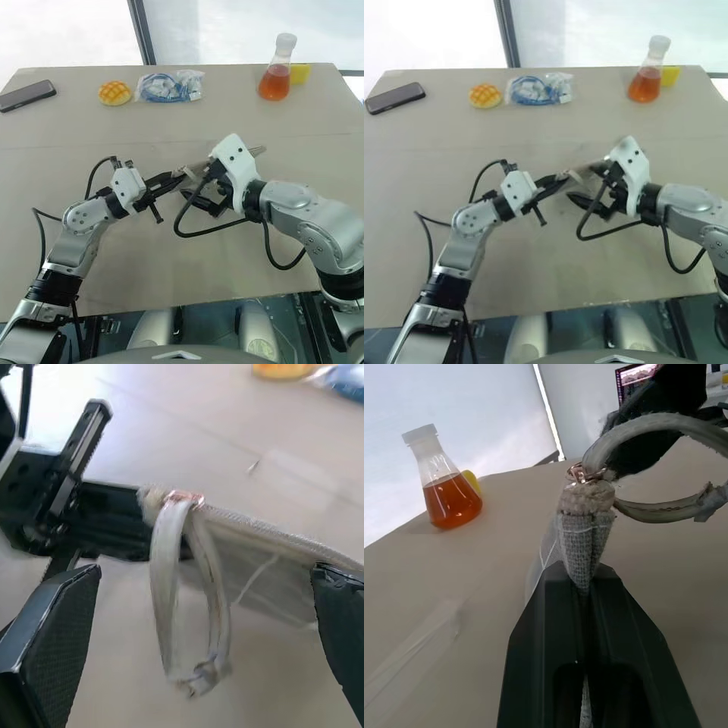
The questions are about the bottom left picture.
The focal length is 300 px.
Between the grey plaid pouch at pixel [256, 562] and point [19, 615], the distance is 8.0 cm.
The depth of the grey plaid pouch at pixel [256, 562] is 11.2 cm.
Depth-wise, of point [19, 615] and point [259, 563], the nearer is point [19, 615].
